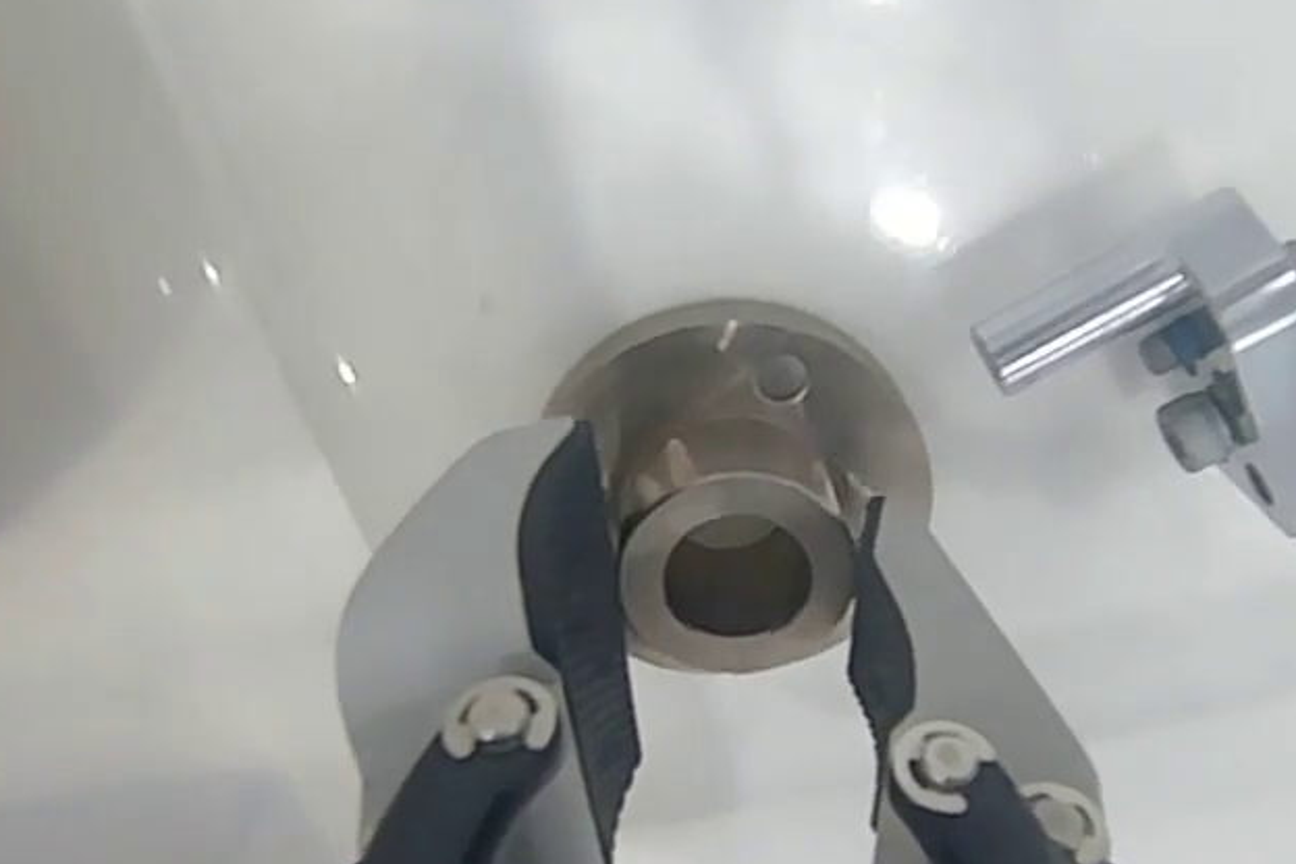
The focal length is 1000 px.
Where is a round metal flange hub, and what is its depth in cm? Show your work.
Pixel: (746, 430)
Endpoints: (694, 306), (816, 650)
Size in pixels = √((816 − 694)² + (650 − 306)²) = 365 px
Real size ≈ 4.9 cm
Distance = focal length × real size / size in pixels = 1000 × 4.9 / 365 = 13.4 cm
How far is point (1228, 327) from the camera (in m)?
0.11
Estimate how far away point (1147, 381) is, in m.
0.14
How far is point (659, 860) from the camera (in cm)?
18.5
